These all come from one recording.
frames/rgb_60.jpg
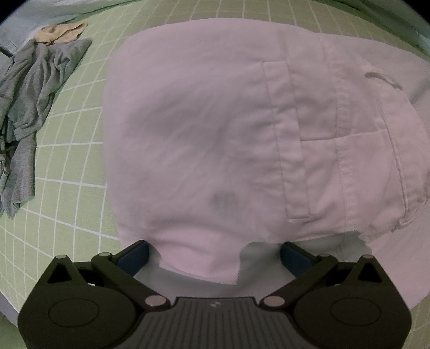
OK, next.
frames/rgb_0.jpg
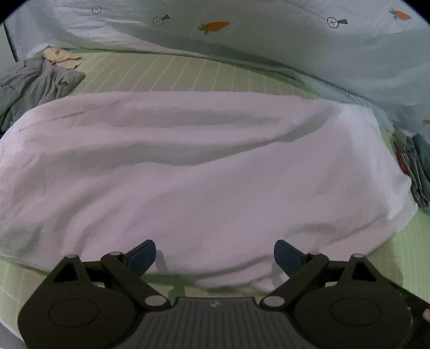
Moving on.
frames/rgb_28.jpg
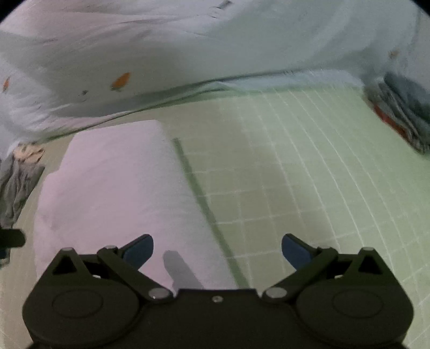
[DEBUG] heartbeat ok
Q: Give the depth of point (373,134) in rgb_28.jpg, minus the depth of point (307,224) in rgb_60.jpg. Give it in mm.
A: 177 millimeters.
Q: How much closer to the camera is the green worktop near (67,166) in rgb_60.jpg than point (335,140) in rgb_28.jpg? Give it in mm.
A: 106 millimeters.
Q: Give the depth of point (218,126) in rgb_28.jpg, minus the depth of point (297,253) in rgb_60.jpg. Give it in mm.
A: 239 millimeters.
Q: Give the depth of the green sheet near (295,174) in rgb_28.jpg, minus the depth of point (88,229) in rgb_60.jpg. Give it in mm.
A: 87 millimeters.
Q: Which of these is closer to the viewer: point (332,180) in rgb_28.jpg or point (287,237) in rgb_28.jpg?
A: Point (287,237) in rgb_28.jpg.
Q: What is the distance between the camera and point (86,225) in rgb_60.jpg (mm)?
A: 174 millimeters.
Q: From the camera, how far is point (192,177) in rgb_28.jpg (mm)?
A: 279 millimeters.
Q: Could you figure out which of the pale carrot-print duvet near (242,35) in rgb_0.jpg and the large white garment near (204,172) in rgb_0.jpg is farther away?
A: The pale carrot-print duvet.
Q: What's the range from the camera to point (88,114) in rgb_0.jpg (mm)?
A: 218 millimeters.
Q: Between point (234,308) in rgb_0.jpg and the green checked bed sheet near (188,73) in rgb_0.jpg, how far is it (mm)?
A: 438 millimeters.
